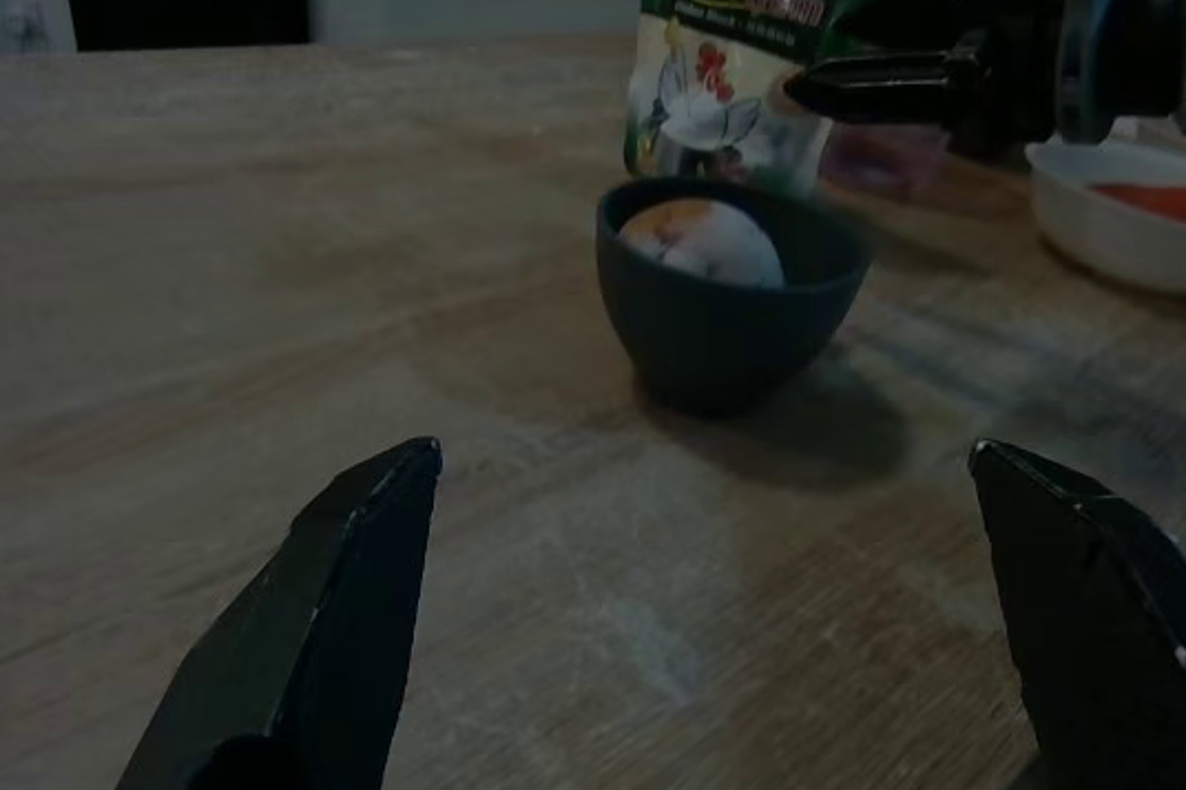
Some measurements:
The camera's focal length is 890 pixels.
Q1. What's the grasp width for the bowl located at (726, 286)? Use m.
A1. 0.084 m

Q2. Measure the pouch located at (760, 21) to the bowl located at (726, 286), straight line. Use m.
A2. 0.238 m

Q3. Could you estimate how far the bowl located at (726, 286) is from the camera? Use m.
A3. 0.274 m

